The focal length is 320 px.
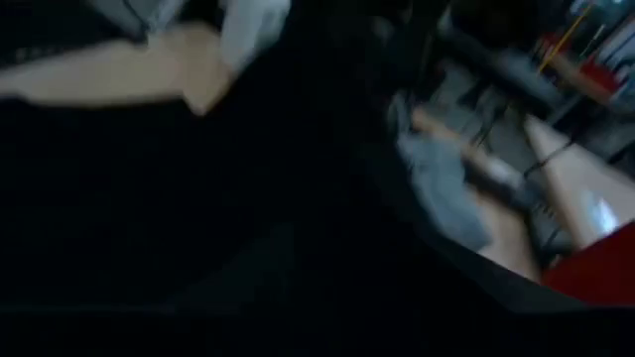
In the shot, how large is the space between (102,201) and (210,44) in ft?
1.211

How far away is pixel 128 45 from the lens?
449mm

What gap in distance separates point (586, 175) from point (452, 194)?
0.668 meters

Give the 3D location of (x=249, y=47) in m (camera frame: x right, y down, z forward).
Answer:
(-0.103, -0.197, 0.474)

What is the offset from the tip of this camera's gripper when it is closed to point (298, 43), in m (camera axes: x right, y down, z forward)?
(-0.022, -0.091, 0.060)

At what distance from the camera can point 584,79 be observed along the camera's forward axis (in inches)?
133.40

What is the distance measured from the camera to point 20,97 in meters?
0.312

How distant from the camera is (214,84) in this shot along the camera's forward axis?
18.54 inches

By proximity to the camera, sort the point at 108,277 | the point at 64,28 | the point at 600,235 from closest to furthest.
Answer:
the point at 108,277
the point at 64,28
the point at 600,235

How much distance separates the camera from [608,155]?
3699 millimetres

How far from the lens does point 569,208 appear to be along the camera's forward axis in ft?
2.132

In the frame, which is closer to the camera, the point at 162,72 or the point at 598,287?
the point at 598,287

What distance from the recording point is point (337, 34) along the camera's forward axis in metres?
0.165

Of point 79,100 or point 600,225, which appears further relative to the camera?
point 600,225

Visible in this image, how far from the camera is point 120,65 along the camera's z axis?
411 mm

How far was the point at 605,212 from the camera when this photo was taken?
0.722 m

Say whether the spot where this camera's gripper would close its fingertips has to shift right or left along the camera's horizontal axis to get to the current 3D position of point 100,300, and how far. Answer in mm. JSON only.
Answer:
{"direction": "left", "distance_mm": 166}

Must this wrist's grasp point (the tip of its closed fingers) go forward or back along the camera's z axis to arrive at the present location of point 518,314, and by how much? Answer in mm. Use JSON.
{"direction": "back", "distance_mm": 55}

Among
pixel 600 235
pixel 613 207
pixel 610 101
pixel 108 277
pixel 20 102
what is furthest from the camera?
pixel 610 101

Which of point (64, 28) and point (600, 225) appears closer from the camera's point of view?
point (64, 28)

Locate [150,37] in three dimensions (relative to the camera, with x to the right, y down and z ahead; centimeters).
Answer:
(-25.7, -21.8, 48.6)

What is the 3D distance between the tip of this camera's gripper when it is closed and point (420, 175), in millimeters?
409

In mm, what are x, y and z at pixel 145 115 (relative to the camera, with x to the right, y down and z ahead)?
(-197, -73, 363)

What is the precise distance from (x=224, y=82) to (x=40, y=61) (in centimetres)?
21.4

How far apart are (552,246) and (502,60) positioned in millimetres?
593

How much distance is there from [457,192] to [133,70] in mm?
480

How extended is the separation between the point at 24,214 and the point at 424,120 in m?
0.662
